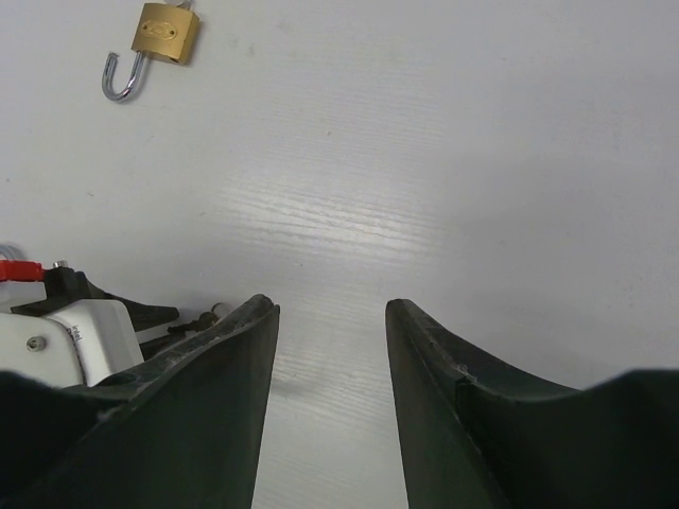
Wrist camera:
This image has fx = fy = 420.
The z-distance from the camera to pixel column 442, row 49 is 0.29 meters.
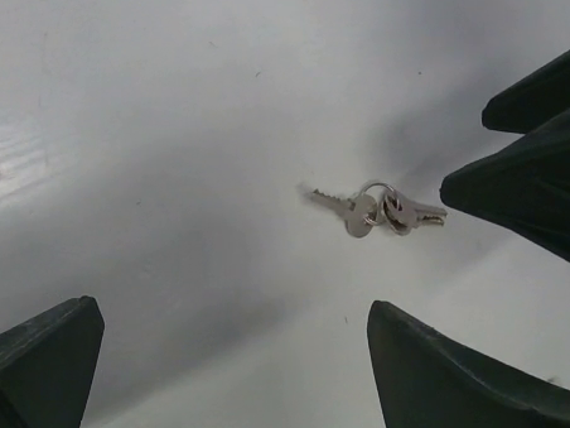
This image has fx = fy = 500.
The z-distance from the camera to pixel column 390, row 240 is 0.24 meters.
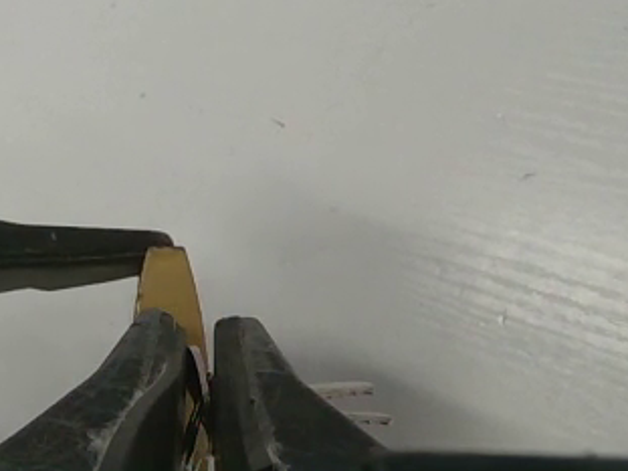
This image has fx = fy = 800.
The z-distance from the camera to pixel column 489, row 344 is 0.25 meters.
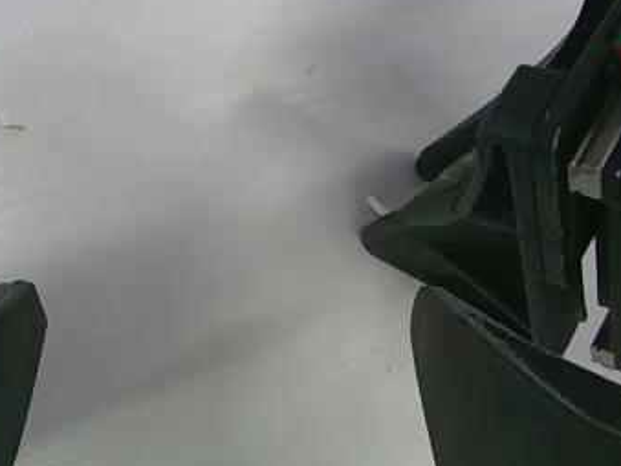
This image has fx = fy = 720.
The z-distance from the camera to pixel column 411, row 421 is 0.27 meters.
